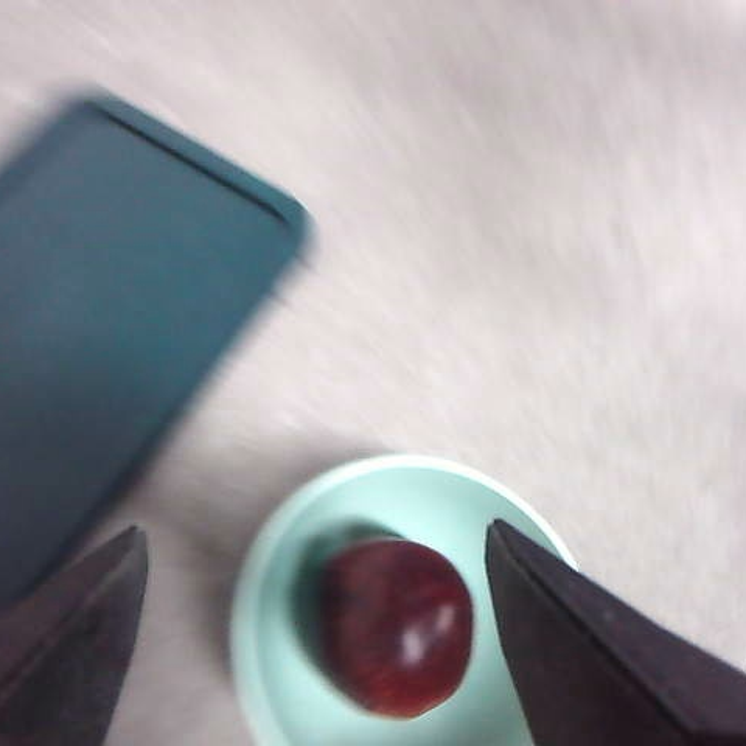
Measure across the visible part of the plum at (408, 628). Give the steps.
Physical size: about 5.2 cm
Endpoints: (319, 628), (471, 628)
Size in the image = 471 - 319 = 152 px
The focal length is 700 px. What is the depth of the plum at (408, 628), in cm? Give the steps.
Distance = focal length * physical size / size in the image = 700 * 5.2 / 152 = 23.9 cm
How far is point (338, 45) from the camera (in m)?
0.43
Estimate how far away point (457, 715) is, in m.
0.27
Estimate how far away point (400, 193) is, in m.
0.38
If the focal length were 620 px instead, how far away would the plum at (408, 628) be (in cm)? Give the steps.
Distance = focal length * physical size / size in the image = 620 * 5.2 / 152 = 21.2 cm
